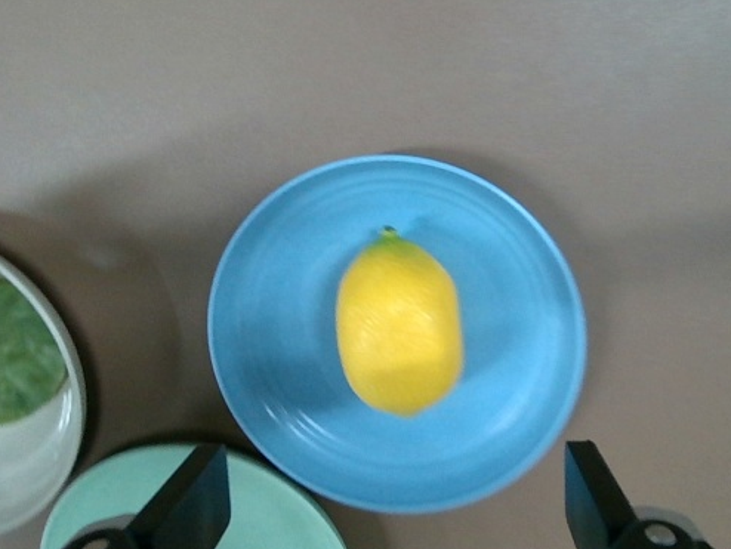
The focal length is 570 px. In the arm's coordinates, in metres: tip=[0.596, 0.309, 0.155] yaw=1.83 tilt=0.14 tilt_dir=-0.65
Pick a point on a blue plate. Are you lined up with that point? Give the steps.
Blue plate: at (447, 457)
Where the gripper would land: (432, 333)
Offset right in the image: about 0.002 m
Offset up in the image: about -0.094 m
Image right, in the arm's axes = (cos(yaw), sin(yaw)) = (cos(1.83), sin(1.83)) = (-0.256, 0.967)
Image up, in the arm's axes = (-sin(yaw), cos(yaw)) = (-0.967, -0.256)
Move = offset right * image right + offset up * image up = 0.002 * (-0.256, 0.967) + (-0.094) * (-0.967, -0.256) = (0.090, 0.026) m
Goal = tip + move = (0.596, 0.309) + (0.090, 0.026) = (0.686, 0.335) m
Distance to move = sqrt(0.090^2 + 0.026^2) = 0.094 m
Lined up (within 0.02 m)? 0.094 >= 0.02, so no
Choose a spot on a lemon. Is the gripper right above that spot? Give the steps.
Lemon: at (397, 298)
Where the gripper would land: (432, 333)
Offset right in the image: about -0.015 m
Offset up in the image: about 0.016 m
Image right, in the arm's axes = (cos(yaw), sin(yaw)) = (cos(1.83), sin(1.83)) = (-0.256, 0.967)
Image up, in the arm's axes = (-sin(yaw), cos(yaw)) = (-0.967, -0.256)
Move = offset right * image right + offset up * image up = -0.015 * (-0.256, 0.967) + 0.016 * (-0.967, -0.256) = (-0.012, -0.019) m
Goal = tip + move = (0.596, 0.309) + (-0.012, -0.019) = (0.584, 0.290) m
Distance to move = sqrt((-0.012)^2 + (-0.019)^2) = 0.022 m
Lined up (within 0.02 m)? 0.022 >= 0.02, so no
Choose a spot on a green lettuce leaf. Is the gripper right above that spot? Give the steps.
Green lettuce leaf: at (12, 369)
Where the gripper would land: (432, 333)
Offset right in the image: about -0.261 m
Offset up in the image: about -0.048 m
Image right, in the arm's axes = (cos(yaw), sin(yaw)) = (cos(1.83), sin(1.83)) = (-0.256, 0.967)
Image up, in the arm's axes = (-sin(yaw), cos(yaw)) = (-0.967, -0.256)
Move = offset right * image right + offset up * image up = -0.261 * (-0.256, 0.967) + (-0.048) * (-0.967, -0.256) = (0.113, -0.240) m
Goal = tip + move = (0.596, 0.309) + (0.113, -0.240) = (0.709, 0.069) m
Distance to move = sqrt(0.113^2 + (-0.240)^2) = 0.265 m
Lined up (within 0.02 m)? 0.265 >= 0.02, so no
